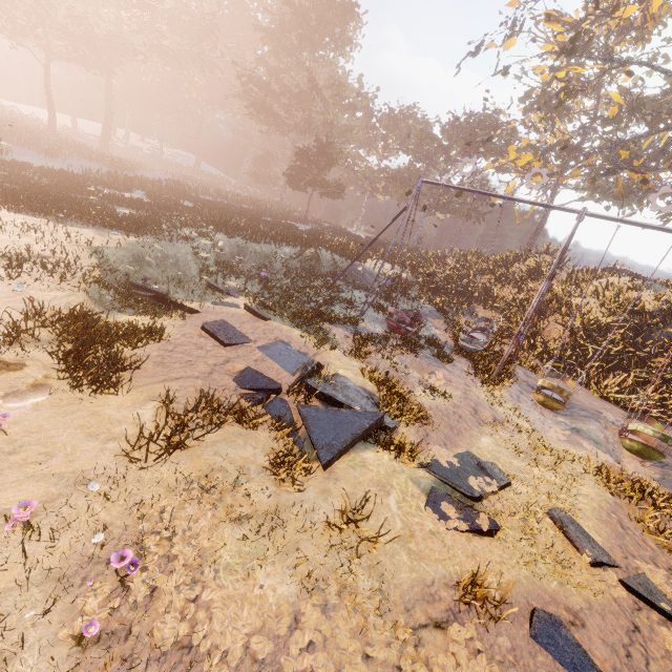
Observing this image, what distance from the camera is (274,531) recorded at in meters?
4.53

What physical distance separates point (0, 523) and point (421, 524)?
5.46 metres

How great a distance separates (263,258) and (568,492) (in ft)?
54.7

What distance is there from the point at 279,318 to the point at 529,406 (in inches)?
359

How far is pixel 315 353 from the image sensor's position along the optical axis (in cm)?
1044

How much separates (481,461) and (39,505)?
749cm

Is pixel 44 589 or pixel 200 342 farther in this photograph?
pixel 200 342

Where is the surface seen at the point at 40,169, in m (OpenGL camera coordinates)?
(-19.85, 11.18, -22.56)

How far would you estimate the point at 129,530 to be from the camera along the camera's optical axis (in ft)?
12.9

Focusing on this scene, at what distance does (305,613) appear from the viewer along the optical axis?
144 inches

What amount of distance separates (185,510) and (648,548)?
833cm

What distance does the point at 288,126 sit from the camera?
144 ft

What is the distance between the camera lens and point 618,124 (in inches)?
1162

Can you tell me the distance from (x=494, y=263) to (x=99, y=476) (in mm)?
28349

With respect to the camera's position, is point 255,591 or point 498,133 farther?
point 498,133

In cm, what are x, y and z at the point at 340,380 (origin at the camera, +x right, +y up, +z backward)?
(13, -120, -904)

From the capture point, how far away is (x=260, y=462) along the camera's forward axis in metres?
5.70

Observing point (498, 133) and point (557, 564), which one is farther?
point (498, 133)

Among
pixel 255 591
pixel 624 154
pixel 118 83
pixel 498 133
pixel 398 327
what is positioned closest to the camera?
pixel 255 591

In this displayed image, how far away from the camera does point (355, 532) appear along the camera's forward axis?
5.04 m

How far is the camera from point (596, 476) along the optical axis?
8.20 metres

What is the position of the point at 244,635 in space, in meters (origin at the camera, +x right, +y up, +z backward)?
(-0.90, -2.92, -3.28)

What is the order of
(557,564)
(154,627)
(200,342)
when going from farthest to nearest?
(200,342), (557,564), (154,627)
